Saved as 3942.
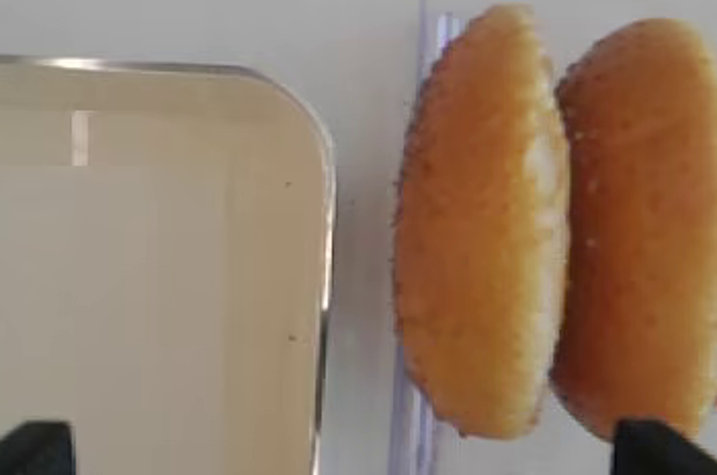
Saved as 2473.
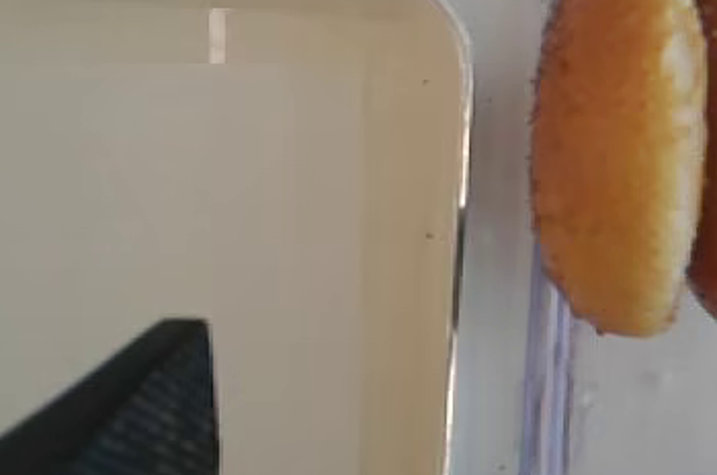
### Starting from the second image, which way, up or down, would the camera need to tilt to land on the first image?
up

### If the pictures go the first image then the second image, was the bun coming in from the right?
no

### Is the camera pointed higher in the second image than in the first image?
no

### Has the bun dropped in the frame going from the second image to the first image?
yes

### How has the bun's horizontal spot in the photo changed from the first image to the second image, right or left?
right

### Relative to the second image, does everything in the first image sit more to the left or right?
left

